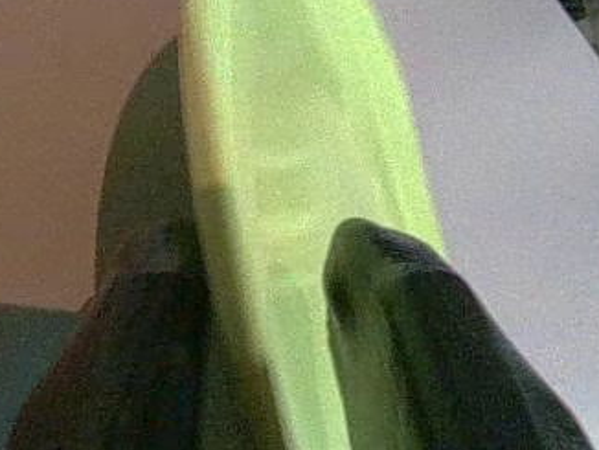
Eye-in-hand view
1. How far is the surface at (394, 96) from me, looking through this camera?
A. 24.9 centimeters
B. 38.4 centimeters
A
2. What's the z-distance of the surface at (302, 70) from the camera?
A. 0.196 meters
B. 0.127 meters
A
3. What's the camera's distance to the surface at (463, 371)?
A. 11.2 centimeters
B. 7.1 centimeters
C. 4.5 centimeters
B
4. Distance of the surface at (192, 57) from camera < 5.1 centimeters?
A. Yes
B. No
B
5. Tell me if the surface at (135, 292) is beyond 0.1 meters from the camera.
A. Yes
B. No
B
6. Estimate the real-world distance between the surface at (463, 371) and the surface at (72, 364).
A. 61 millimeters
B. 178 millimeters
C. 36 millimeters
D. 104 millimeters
C
